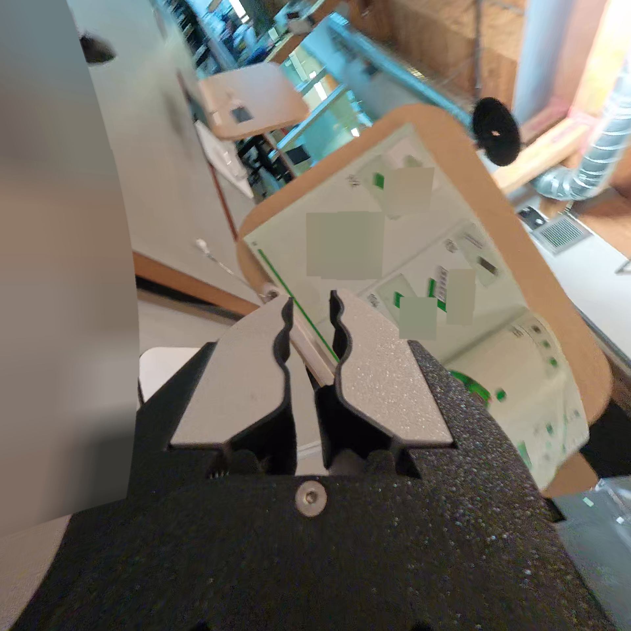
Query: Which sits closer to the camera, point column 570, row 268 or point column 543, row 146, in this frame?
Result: Closer: point column 543, row 146
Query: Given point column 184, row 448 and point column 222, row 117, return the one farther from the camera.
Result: Farther: point column 222, row 117
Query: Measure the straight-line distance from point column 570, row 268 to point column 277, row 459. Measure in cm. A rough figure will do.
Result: Roughly 408 cm.
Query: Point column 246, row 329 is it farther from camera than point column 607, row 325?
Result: No
